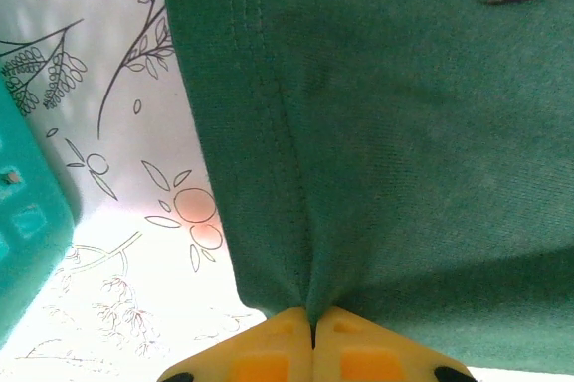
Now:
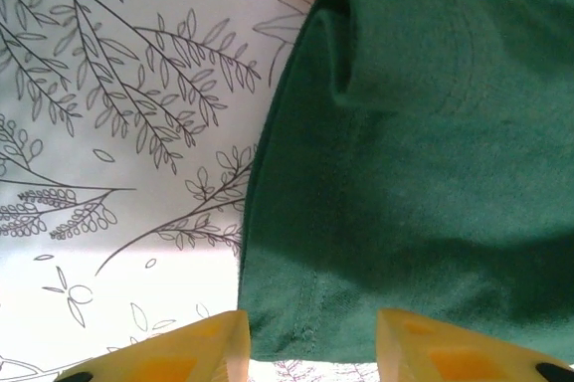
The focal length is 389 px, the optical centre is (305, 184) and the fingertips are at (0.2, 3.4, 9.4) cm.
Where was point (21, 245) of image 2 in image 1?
[30, 125]
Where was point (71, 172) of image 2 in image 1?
[23, 25]
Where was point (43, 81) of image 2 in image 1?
out of view
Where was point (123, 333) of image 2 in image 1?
[151, 199]
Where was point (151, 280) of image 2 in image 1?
[146, 127]
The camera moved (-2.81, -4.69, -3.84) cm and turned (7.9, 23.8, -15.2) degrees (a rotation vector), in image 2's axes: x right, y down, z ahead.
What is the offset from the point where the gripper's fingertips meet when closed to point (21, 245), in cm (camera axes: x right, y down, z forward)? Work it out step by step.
In image 1: (30, 125)
Lens distortion: small
Corrected for the turn = (30, 125) rotated by (-7.9, -23.8, 15.2) degrees = (-281, 29)
Disparity in x = -281 - 21 = -302 px
Pixels from centre = -281 - 305 = -586 px
Depth = (focal length * move right - pixels from centre * move ahead) / disparity = (389 * (-2.81) - (-586) * (-3.84)) / (-302) = (-1093.09 - 2250.24) / (-302) = -3343.33 / (-302) = 11.1 cm
Right of the camera = (x - centre x) * depth / focal length = (21 - 305) * 11.1 / 389 = -8.1 cm
Down from the camera = (y - centre y) * depth / focal length = (245 - 184) * 11.1 / 389 = 1.7 cm
From the fingertips = (right, down, depth) - fingertips = (-8.1, 1.7, 11.1) - (0.2, 3.4, 9.4) = (-8.3, -1.7, 1.7) cm
If I closed now, would that point be between the fingertips? no
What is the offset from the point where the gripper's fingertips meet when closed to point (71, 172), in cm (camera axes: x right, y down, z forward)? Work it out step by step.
In image 1: (23, 25)
Lens distortion: small
Corrected for the turn = (23, 25) rotated by (-7.9, -23.8, 15.2) degrees = (-224, -101)
Disparity in x = -224 - 71 = -295 px
Pixels from centre = -224 - 305 = -529 px
Depth = (focal length * move right - pixels from centre * move ahead) / disparity = (389 * (-2.81) - (-529) * (-3.84)) / (-295) = (-1093.09 - 2031.36) / (-295) = -3124.45 / (-295) = 10.6 cm
Right of the camera = (x - centre x) * depth / focal length = (71 - 305) * 10.6 / 389 = -6.4 cm
Down from the camera = (y - centre y) * depth / focal length = (172 - 184) * 10.6 / 389 = -0.3 cm
From the fingertips = (right, down, depth) - fingertips = (-6.4, -0.3, 10.6) - (0.2, 3.4, 9.4) = (-6.6, -3.7, 1.2) cm
If I closed now, would that point be between the fingertips? no
